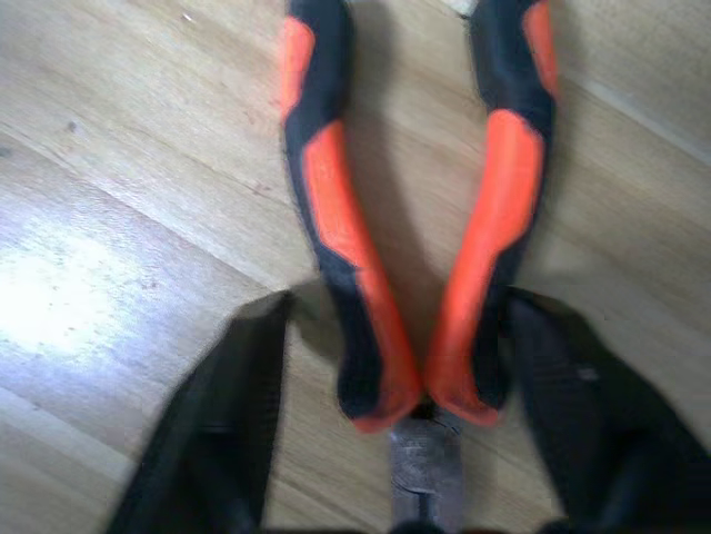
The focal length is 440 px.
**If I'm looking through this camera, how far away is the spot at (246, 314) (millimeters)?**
about 93 millimeters

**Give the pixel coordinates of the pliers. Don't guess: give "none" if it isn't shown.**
(347, 218)

